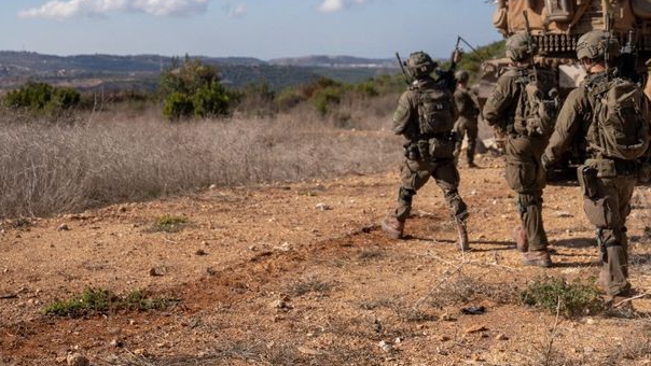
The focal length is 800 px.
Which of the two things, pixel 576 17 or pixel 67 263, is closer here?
pixel 67 263

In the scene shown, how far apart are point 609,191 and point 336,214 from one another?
401 centimetres

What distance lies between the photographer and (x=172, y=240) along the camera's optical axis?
770 cm

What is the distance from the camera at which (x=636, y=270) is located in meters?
5.88

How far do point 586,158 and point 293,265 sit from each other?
2.58m

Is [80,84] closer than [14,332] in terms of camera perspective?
No

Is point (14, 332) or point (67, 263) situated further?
point (67, 263)

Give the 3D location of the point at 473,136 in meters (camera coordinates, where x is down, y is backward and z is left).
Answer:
(-0.70, -11.92, -2.24)

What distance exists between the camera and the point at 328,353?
15.2 feet

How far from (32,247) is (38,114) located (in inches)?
233

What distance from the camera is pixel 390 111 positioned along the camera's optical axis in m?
22.2

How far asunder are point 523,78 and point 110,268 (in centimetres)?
372

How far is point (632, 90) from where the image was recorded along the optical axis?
531 cm

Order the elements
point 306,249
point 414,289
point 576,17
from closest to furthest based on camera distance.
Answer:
1. point 414,289
2. point 306,249
3. point 576,17

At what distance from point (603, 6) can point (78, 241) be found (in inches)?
270

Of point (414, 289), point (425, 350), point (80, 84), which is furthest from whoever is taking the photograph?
point (80, 84)

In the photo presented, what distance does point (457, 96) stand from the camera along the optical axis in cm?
1068

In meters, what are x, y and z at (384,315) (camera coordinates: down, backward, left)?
(0.87, -5.37, -0.40)

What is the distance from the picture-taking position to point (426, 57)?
23.3 ft

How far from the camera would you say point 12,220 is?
8.42 m

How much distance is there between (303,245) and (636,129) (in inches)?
131

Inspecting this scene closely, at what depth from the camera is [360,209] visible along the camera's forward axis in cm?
924

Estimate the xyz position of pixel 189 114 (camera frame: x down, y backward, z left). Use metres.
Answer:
(-1.56, -18.36, 3.03)
